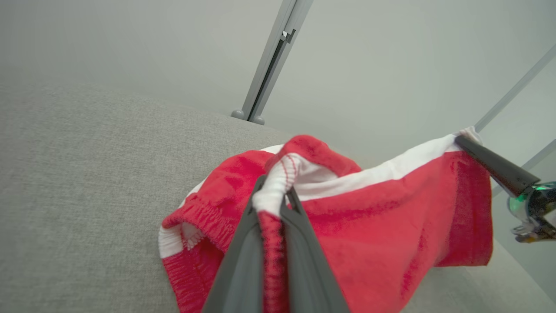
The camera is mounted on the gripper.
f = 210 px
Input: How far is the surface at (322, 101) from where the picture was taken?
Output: approx. 72 cm
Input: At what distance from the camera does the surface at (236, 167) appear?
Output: approx. 19 cm
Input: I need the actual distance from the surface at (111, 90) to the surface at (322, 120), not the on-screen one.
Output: approx. 63 cm
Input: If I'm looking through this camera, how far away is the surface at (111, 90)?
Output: approx. 27 cm
